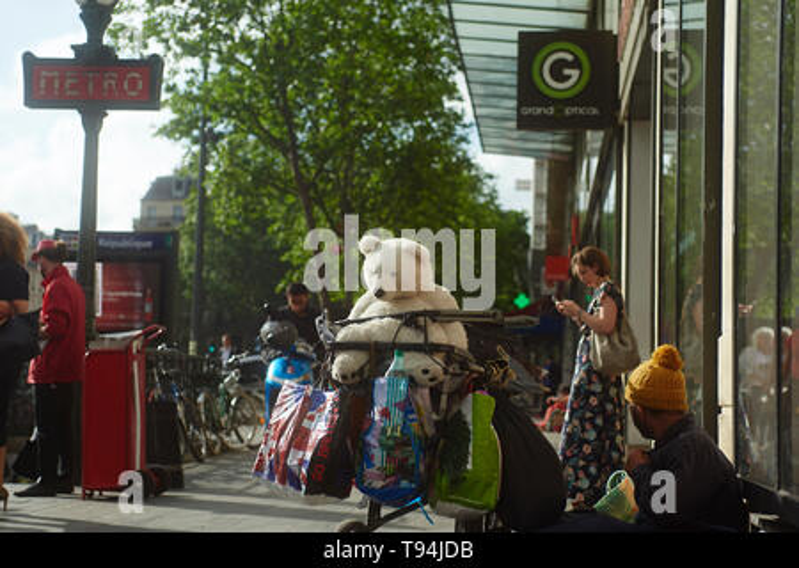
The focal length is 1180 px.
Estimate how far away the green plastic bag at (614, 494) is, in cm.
481.6
